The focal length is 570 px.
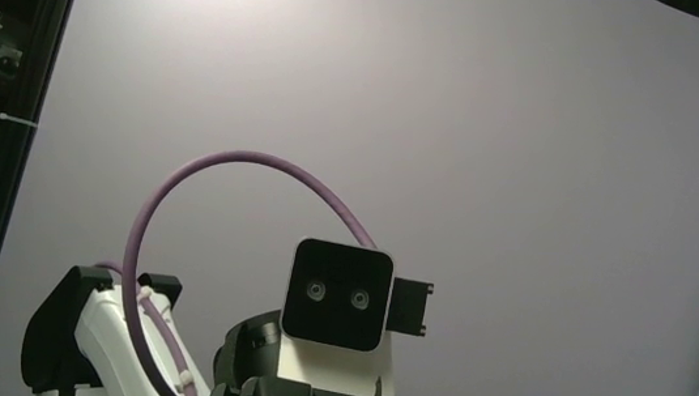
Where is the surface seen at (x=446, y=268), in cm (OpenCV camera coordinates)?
(12.9, 9.5, 77.1)

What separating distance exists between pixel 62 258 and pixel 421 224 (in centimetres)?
45.5

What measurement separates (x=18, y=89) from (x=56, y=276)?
0.23 meters

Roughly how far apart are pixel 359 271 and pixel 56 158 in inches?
22.71

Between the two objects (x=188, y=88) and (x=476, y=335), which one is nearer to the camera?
(x=188, y=88)

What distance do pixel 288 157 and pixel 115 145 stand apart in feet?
0.70

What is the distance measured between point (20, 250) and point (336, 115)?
16.63 inches

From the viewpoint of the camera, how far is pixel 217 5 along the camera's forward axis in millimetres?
692

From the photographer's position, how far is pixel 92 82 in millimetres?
674

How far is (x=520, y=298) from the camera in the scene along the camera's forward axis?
793 mm

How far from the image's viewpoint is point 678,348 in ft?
2.76

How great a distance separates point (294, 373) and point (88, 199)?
559 mm

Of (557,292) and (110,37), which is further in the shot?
(557,292)

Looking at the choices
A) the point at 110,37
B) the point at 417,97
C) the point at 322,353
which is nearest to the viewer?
the point at 322,353

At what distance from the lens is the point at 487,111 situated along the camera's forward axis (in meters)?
0.76

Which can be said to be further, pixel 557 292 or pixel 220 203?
pixel 557 292

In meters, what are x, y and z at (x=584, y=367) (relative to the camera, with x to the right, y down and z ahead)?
(0.332, 0.240, 0.818)

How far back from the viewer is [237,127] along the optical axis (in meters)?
0.71

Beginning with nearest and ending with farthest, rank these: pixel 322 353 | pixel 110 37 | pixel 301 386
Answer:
pixel 301 386
pixel 322 353
pixel 110 37

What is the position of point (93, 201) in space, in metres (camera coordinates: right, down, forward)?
(-0.315, 0.005, 0.685)

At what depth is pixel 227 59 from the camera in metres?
0.70

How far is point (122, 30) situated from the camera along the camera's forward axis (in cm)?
67.5

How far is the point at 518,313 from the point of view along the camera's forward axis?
79.4 centimetres
